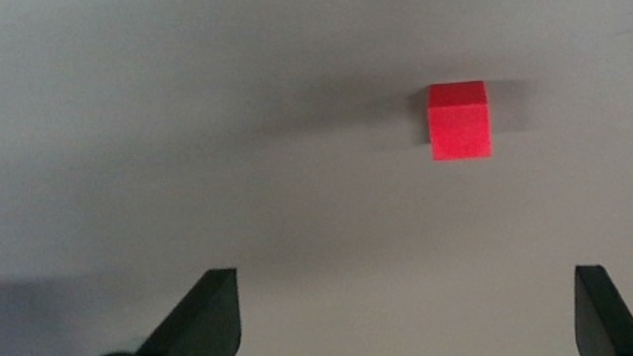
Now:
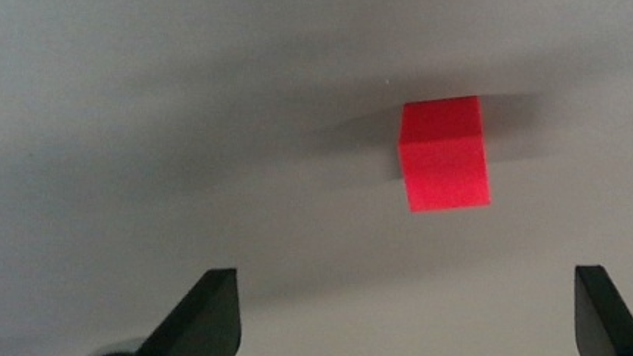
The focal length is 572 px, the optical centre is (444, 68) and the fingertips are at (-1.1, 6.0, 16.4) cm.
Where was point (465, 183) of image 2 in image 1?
[475, 137]
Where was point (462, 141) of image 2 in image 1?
[473, 107]
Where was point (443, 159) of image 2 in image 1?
[459, 119]
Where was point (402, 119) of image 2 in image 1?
[428, 93]
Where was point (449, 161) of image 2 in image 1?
[463, 120]
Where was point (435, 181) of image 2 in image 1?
[452, 135]
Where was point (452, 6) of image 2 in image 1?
[466, 13]
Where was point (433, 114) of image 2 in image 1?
[451, 90]
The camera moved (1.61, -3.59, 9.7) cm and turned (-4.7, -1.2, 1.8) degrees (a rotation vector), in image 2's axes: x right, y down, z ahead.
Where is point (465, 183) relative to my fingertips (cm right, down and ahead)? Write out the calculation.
Same point in image 1: (475, 137)
Lens distortion: small
Without the rotation = (475, 137) rotated by (4.7, 1.2, -1.8) degrees = (488, 89)
Parallax in y = 89 - 183 = -94 px
Pixels from centre = 89 - 68 = 21 px
Depth = (focal length * move down - pixels from centre * move ahead) / parallax = (572 * (-3.59) - 21 * 9.7) / (-94) = (-2053.48 - 203.7) / (-94) = -2257.18 / (-94) = 24.0 cm
Right of the camera = (x - centre x) * depth / focal length = (465 - 444) * 24.0 / 572 = 0.9 cm
Down from the camera = (y - centre y) * depth / focal length = (183 - 68) * 24.0 / 572 = 4.8 cm
From the fingertips = (right, down, depth) - fingertips = (0.9, 4.8, 24.0) - (-1.1, 6.0, 16.4) = (2.0, -1.2, 7.6) cm
Between the fingers? no
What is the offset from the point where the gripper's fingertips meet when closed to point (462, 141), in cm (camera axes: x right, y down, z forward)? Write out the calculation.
Same point in image 1: (473, 107)
Lens distortion: small
Without the rotation = (473, 107) rotated by (4.7, 1.2, -1.8) degrees = (485, 59)
Parallax in y = 59 - 141 = -82 px
Pixels from centre = 59 - 68 = -9 px
Depth = (focal length * move down - pixels from centre * move ahead) / parallax = (572 * (-3.59) - (-9) * 9.7) / (-82) = (-2053.48 - (-87.3)) / (-82) = -1966.18 / (-82) = 24.0 cm
Right of the camera = (x - centre x) * depth / focal length = (462 - 444) * 24.0 / 572 = 0.8 cm
Down from the camera = (y - centre y) * depth / focal length = (141 - 68) * 24.0 / 572 = 3.1 cm
From the fingertips = (right, down, depth) - fingertips = (0.8, 3.1, 24.0) - (-1.1, 6.0, 16.4) = (1.9, -2.9, 7.6) cm
Between the fingers? no
